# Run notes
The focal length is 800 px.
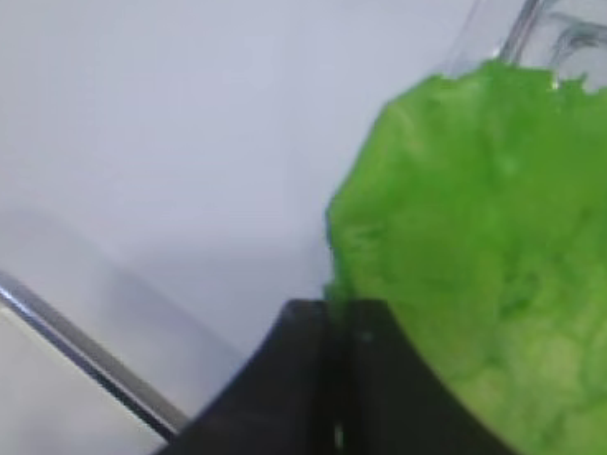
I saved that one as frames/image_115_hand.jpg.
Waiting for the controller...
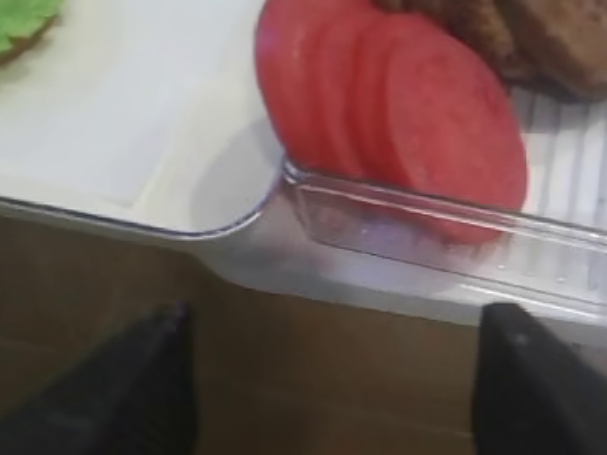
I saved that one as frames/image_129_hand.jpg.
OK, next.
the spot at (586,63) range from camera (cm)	31.1
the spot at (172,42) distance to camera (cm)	36.9
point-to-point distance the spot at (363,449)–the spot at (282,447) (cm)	10.7
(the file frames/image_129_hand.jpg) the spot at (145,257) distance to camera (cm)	124.1
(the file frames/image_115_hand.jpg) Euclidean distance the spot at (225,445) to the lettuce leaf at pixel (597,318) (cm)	10.6
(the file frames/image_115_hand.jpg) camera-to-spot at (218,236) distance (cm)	24.8
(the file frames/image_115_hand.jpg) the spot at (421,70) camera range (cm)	23.0
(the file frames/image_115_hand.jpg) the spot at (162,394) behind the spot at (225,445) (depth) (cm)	16.8
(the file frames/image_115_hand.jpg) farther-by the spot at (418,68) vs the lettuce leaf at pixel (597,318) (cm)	7.0
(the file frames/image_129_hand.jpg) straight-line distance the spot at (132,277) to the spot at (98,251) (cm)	7.3
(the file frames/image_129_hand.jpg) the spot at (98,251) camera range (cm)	124.8
